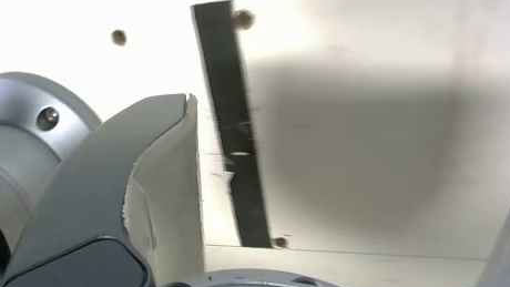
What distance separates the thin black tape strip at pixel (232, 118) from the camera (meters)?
Somewhere near 0.226 meters.
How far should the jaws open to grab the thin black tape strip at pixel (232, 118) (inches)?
About 0.8 inches across.
